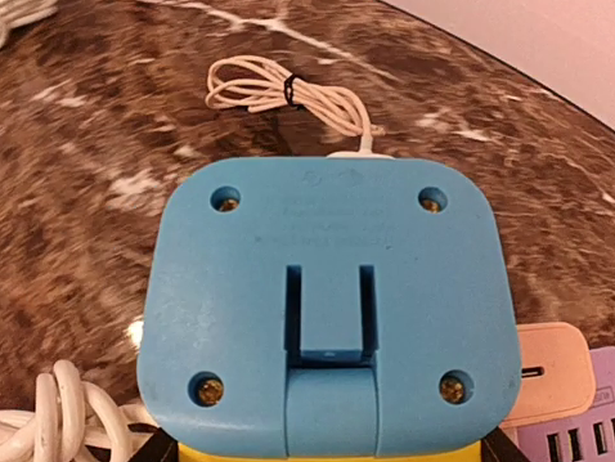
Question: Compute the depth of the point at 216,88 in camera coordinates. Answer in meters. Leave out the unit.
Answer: 0.252

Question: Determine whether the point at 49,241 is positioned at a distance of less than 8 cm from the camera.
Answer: No.

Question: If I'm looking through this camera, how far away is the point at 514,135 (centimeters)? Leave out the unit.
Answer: 24.8

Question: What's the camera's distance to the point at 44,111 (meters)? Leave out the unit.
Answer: 0.242

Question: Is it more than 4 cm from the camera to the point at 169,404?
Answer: Yes.

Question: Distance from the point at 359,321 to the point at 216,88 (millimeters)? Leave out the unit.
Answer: 217

